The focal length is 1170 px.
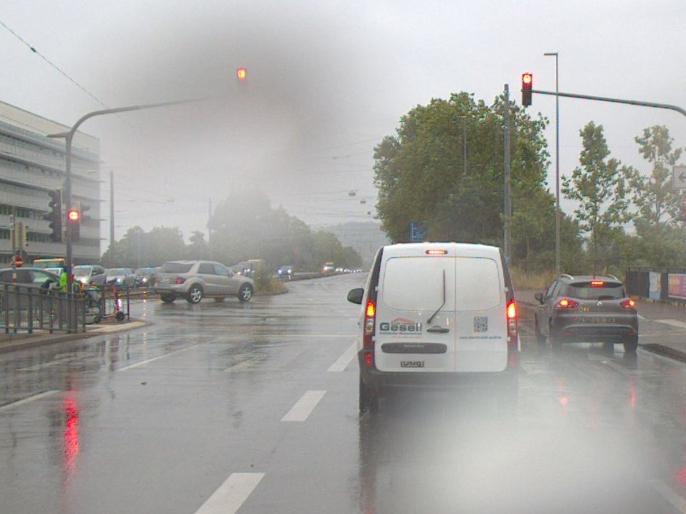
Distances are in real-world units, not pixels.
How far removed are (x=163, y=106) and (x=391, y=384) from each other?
21.5m

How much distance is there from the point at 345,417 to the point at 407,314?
1214mm

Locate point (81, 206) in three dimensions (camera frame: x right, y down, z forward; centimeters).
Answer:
(-697, -128, 3248)

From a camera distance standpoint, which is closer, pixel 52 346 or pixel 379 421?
pixel 379 421

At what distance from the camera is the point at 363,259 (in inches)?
480

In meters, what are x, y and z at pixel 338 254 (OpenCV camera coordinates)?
(-0.04, -0.02, 12.28)

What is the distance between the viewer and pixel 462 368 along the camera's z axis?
12.2 m

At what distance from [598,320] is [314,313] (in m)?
11.4

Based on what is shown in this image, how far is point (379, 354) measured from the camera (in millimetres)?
12112

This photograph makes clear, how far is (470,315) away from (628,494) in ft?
14.6

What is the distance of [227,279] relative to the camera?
5170 centimetres

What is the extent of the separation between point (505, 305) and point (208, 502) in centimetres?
524

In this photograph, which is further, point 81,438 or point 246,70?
point 246,70

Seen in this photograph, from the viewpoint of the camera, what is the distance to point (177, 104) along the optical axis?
32.3 meters

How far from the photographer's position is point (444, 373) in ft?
39.9

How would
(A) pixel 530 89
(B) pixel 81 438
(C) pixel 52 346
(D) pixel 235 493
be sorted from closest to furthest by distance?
(D) pixel 235 493 < (B) pixel 81 438 < (C) pixel 52 346 < (A) pixel 530 89

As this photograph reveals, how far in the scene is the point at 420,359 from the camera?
12170mm

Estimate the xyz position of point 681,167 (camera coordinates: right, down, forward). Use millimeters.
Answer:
(9201, -2336, 31301)

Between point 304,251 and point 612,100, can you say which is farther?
point 612,100

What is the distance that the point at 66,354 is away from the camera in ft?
91.9

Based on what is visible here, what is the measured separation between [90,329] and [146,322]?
4.53 metres

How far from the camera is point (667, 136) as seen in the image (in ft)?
158

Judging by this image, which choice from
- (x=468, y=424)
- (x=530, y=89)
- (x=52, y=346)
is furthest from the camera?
(x=530, y=89)
